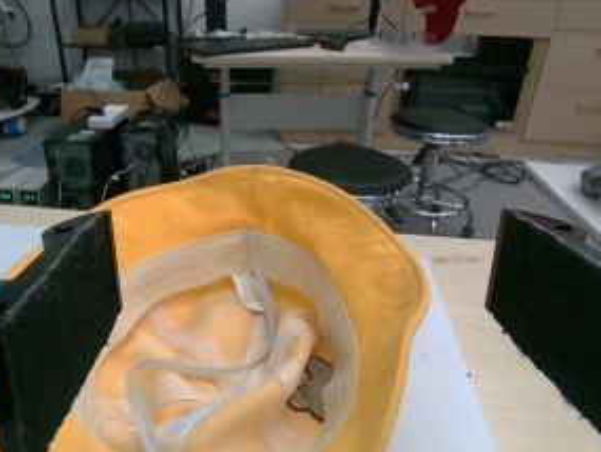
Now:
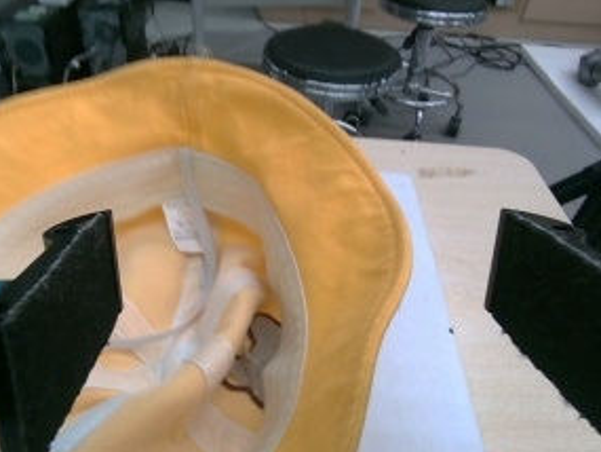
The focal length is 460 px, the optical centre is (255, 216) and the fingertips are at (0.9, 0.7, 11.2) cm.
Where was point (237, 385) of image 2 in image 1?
[299, 407]
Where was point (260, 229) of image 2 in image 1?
[312, 289]
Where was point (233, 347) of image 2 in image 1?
[300, 367]
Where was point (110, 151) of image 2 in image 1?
[197, 231]
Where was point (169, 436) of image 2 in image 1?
[254, 435]
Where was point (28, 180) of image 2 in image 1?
[137, 251]
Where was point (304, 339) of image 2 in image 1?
[355, 357]
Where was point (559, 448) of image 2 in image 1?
out of view
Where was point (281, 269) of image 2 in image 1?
[332, 314]
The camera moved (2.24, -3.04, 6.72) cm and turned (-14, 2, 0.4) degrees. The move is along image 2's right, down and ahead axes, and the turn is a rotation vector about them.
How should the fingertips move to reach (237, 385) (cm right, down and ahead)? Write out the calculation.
In image 1: (299, 407)
Lens distortion: small
Corrected for the turn = (299, 407) rotated by (14, -2, -0.4) degrees = (281, 285)
Parallax in y = 285 - 385 = -100 px
Pixels from centre = 285 - 216 = 69 px
Depth = (focal length * move down - pixels from centre * move ahead) / parallax = (460 * (-3.04) - 69 * 6.72) / (-100) = (-1398.4 - 463.68) / (-100) = -1862.08 / (-100) = 18.6 cm
Right of the camera = (x - centre x) * depth / focal length = (237 - 255) * 18.6 / 460 = -0.7 cm
Down from the camera = (y - centre y) * depth / focal length = (385 - 216) * 18.6 / 460 = 6.8 cm
Offset = (right, down, depth) - fingertips = (-0.7, 6.8, 18.6) - (0.9, 0.7, 11.2) = (-1.6, 6.1, 7.4) cm
Between the fingers? no
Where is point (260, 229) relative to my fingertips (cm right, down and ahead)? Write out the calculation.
In image 1: (312, 289)
Lens distortion: small
Corrected for the turn = (312, 289) rotated by (14, -2, -0.4) degrees = (295, 175)
Parallax in y = 175 - 229 = -54 px
Pixels from centre = 175 - 216 = -41 px
Depth = (focal length * move down - pixels from centre * move ahead) / parallax = (460 * (-3.04) - (-41) * 6.72) / (-54) = (-1398.4 - (-275.52)) / (-54) = -1122.88 / (-54) = 20.8 cm
Right of the camera = (x - centre x) * depth / focal length = (260 - 255) * 20.8 / 460 = 0.2 cm
Down from the camera = (y - centre y) * depth / focal length = (229 - 216) * 20.8 / 460 = 0.6 cm
Offset = (right, down, depth) - fingertips = (0.2, 0.6, 20.8) - (0.9, 0.7, 11.2) = (-0.7, -0.1, 9.6) cm
Between the fingers? no
